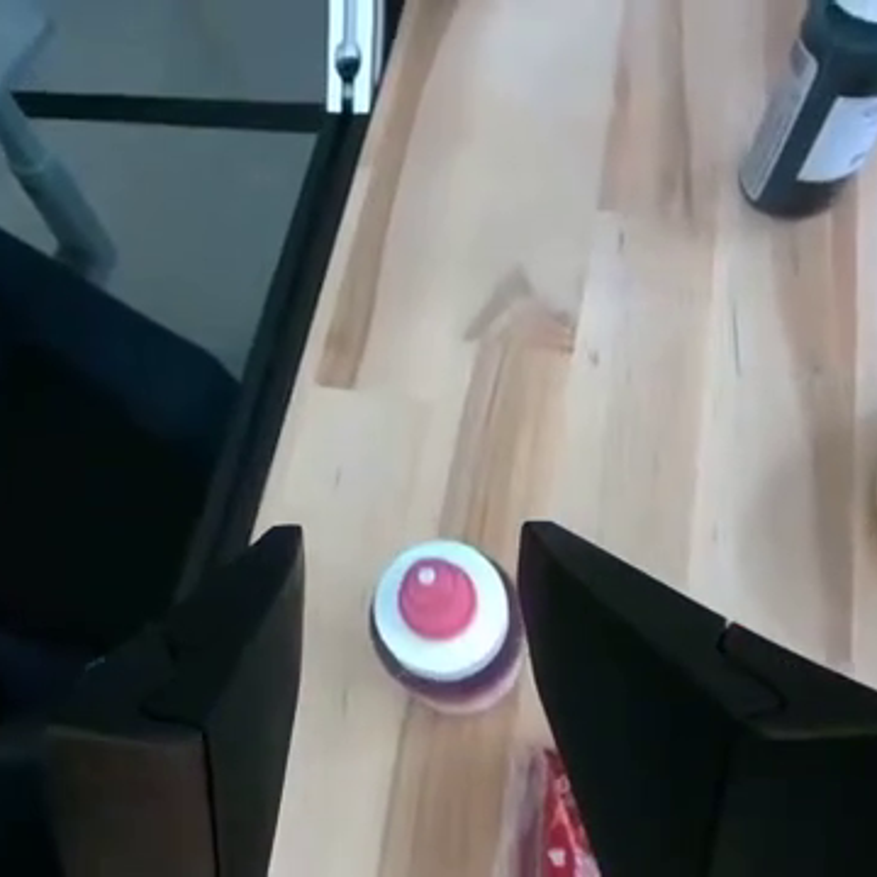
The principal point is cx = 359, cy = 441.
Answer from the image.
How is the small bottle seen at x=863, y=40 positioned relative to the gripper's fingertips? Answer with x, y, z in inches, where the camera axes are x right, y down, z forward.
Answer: (5.1, -5.0, 4.1)
